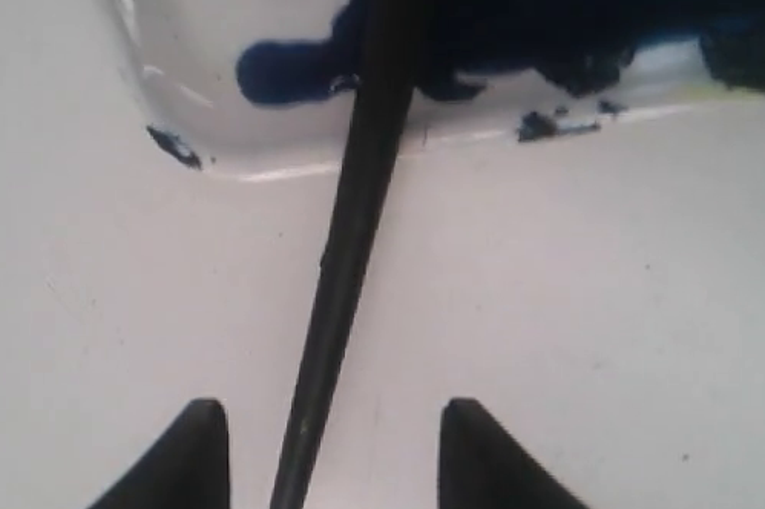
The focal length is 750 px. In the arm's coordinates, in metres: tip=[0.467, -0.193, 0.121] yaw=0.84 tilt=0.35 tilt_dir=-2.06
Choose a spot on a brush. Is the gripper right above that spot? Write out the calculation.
Brush: at (333, 318)
Going straight down, the gripper lands at: (443, 236)
Offset right in the picture ≈ -0.028 m
Offset up in the picture ≈ -0.027 m
Picture right, in the arm's axes = (cos(yaw), sin(yaw)) = (cos(0.84), sin(0.84)) = (0.667, 0.745)
Picture up, in the arm's axes = (-sin(yaw), cos(yaw)) = (-0.745, 0.667)
Move = offset right × picture right + offset up × picture up = -0.028 × (0.667, 0.745) + (-0.027) × (-0.745, 0.667) = (0.001, -0.039) m
Target = tip + move = (0.467, -0.193) + (0.001, -0.039) = (0.468, -0.232) m
Length of the move = √(0.001² + (-0.039)²) = 0.039 m
Lined up (within 0.02 m)? 0.039 ≥ 0.02, so no
